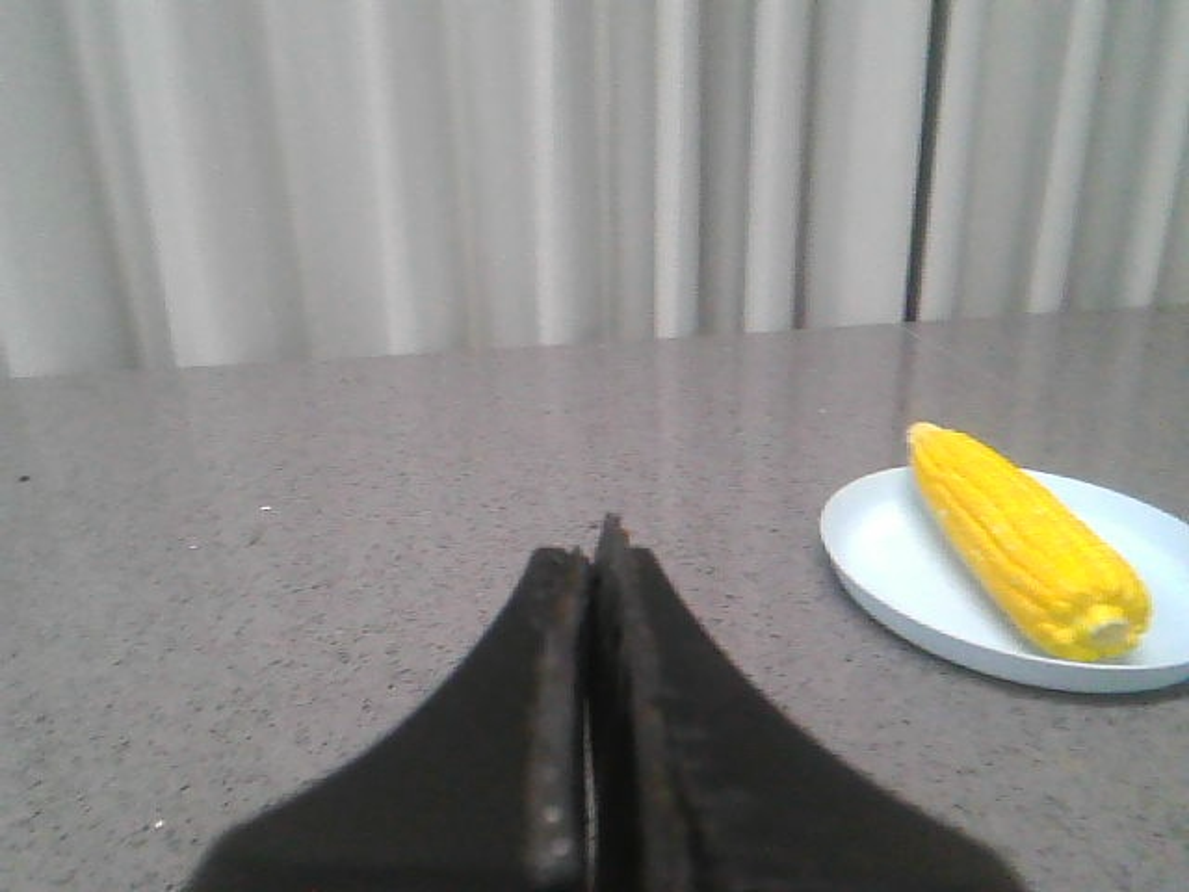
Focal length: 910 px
* **distance the plate at x=898, y=567 to the corn at x=1067, y=590:** 0.09 m
* **width of the corn:** 0.05 m
* **farther from viewpoint the plate vs the corn:** The plate
